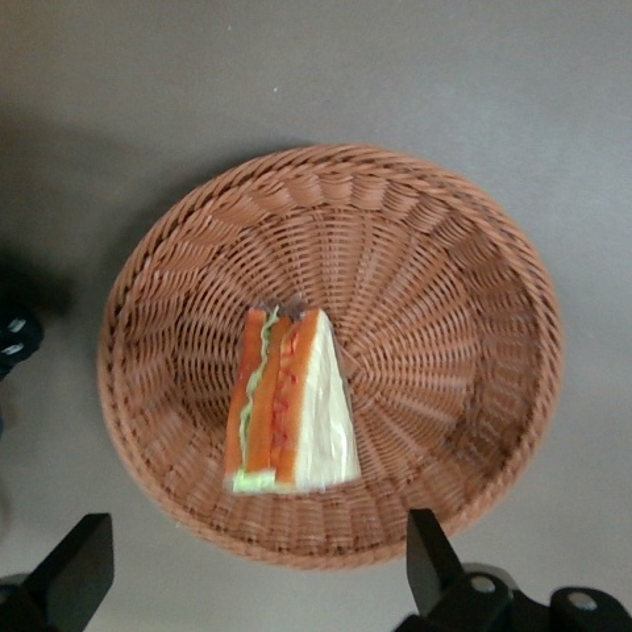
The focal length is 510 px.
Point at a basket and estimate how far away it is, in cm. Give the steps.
Pixel: (448, 263)
Endpoints: (99, 357), (561, 357)
Size in the image = 561 - 99 = 462 px
Actual size ≈ 28.6 cm
Depth = focal length · actual size / size in the image = 510 · 28.6 / 462 = 31.6 cm
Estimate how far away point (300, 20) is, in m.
0.30
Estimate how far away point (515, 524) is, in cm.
43.7
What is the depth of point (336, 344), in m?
0.34
